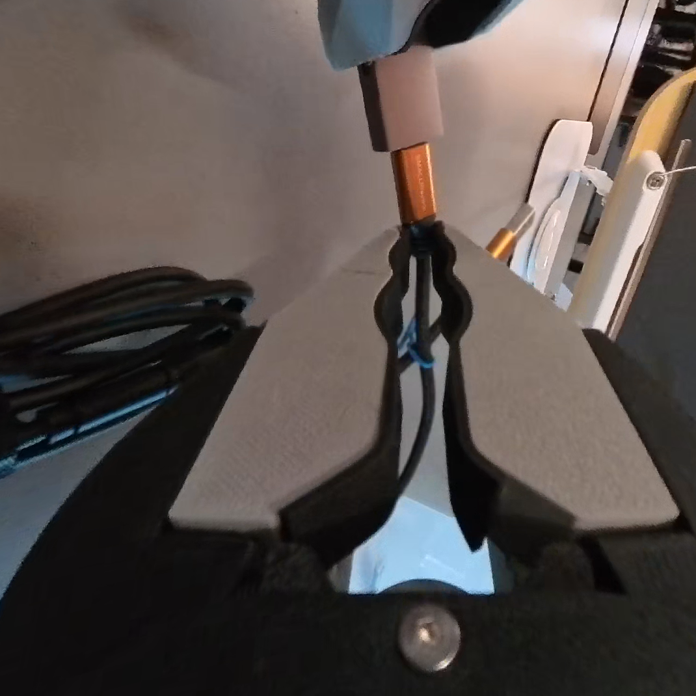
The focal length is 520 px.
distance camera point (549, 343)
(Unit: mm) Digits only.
88
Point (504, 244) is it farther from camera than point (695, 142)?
no
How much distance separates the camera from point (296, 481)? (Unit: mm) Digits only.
73
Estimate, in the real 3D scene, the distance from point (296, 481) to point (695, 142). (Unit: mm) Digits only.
354
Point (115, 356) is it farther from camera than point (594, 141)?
no
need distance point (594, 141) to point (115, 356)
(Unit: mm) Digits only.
558
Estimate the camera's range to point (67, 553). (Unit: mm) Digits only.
69
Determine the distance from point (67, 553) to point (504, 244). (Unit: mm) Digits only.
155
